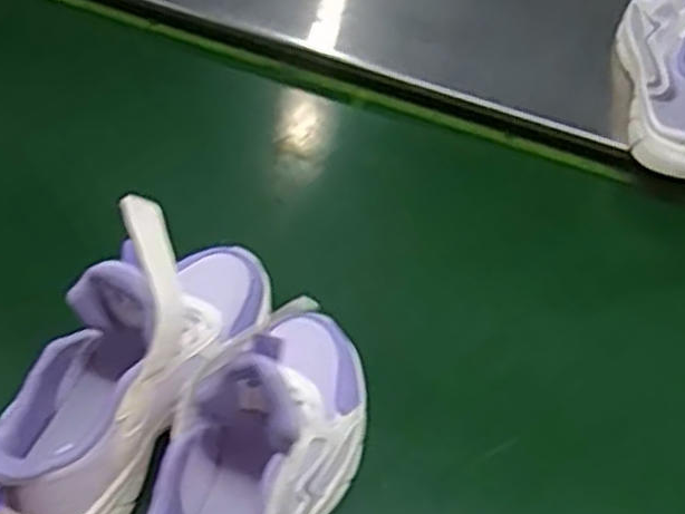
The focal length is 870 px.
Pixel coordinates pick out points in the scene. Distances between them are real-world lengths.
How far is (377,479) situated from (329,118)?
0.332m

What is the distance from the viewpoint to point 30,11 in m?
0.826

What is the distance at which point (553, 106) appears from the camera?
0.814 m

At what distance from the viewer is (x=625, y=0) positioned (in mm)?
797

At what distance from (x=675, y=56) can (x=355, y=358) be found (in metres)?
0.329

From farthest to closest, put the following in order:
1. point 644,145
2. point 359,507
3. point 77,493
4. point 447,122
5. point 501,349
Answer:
point 447,122 → point 644,145 → point 501,349 → point 359,507 → point 77,493

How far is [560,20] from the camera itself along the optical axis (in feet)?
2.633

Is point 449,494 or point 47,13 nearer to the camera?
point 449,494

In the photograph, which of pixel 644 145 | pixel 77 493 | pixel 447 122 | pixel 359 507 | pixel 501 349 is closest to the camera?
pixel 77 493

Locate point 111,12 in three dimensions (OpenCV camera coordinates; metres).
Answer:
(-0.215, -0.226, 0.810)

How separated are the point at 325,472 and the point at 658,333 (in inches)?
11.21

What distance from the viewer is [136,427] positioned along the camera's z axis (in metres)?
0.492

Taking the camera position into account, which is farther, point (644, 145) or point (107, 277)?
point (644, 145)

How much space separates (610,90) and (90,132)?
46.1 cm

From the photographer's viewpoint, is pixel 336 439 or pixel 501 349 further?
pixel 501 349

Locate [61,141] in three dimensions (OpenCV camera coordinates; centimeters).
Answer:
(-24.6, -10.2, 75.5)

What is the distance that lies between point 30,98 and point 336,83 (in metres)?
0.269

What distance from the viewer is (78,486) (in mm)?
469

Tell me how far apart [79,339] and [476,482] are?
0.264 m

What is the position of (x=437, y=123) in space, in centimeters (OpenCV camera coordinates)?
(8.1, -11.4, 76.1)

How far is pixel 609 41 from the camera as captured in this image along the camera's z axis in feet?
2.632

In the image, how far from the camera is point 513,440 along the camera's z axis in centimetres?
57.7

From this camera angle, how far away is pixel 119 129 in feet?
2.487
